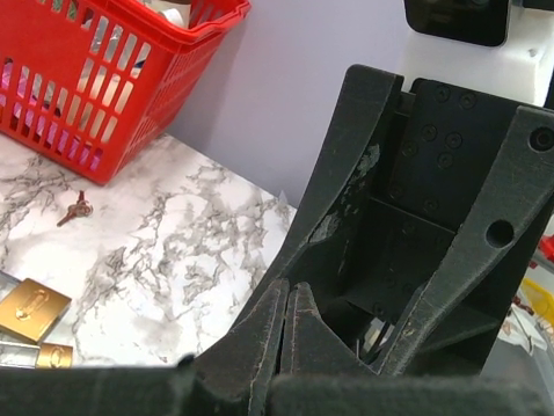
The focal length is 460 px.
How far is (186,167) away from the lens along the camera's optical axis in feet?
2.427

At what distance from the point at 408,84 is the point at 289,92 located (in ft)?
2.010

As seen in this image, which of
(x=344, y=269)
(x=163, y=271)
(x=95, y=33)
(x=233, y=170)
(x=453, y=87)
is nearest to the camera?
(x=453, y=87)

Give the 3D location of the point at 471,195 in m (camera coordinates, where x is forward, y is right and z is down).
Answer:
(0.163, 0.071, -0.005)

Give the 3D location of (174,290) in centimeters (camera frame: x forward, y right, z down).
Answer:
(52.8, -11.8, 9.6)

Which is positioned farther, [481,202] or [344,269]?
[344,269]

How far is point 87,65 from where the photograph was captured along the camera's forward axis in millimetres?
518

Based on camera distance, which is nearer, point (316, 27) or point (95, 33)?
point (95, 33)

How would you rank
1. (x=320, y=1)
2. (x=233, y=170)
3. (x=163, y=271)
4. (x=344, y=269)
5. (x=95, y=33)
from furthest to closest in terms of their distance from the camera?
(x=233, y=170), (x=320, y=1), (x=163, y=271), (x=95, y=33), (x=344, y=269)

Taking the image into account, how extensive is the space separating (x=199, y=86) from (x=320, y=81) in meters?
0.207

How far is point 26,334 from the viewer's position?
39.0 centimetres

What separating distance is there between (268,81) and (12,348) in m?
0.549

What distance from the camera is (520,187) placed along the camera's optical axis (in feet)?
0.436

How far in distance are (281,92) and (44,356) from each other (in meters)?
0.545

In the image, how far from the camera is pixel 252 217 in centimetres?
72.6

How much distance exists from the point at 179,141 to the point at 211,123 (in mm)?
74

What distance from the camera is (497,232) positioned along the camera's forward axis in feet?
0.445

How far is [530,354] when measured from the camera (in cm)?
83.5

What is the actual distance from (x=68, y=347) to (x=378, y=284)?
32.3 cm

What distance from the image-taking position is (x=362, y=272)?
0.197 metres

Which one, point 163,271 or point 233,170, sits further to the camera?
point 233,170

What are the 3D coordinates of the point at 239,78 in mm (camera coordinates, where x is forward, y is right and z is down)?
(781, -62, -216)

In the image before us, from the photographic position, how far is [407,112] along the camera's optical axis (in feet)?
0.582
